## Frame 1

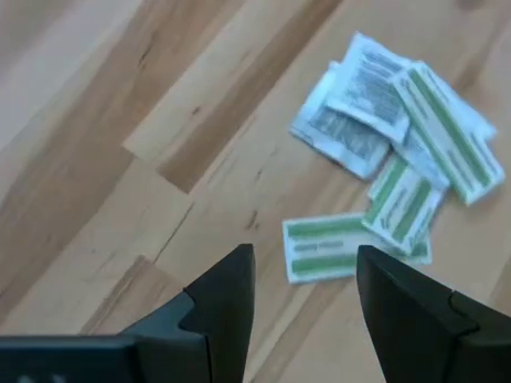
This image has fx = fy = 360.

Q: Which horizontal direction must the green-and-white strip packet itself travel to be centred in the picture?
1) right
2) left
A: 2) left
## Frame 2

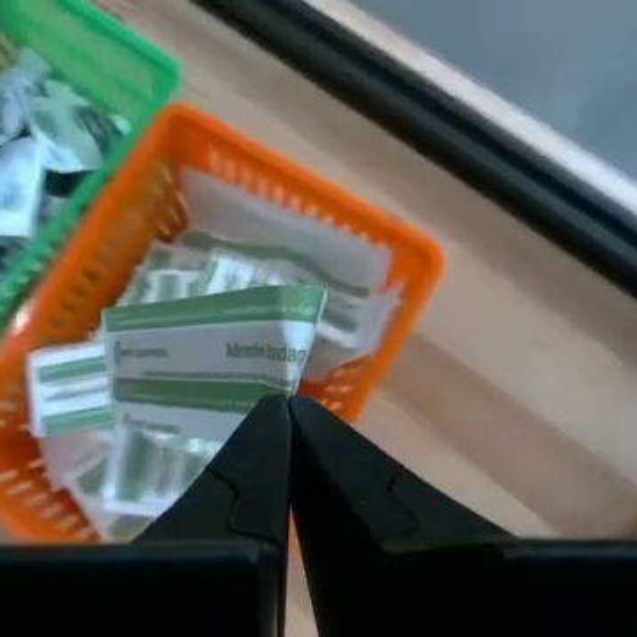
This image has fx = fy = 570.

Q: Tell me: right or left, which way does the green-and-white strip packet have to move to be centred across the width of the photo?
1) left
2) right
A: 2) right
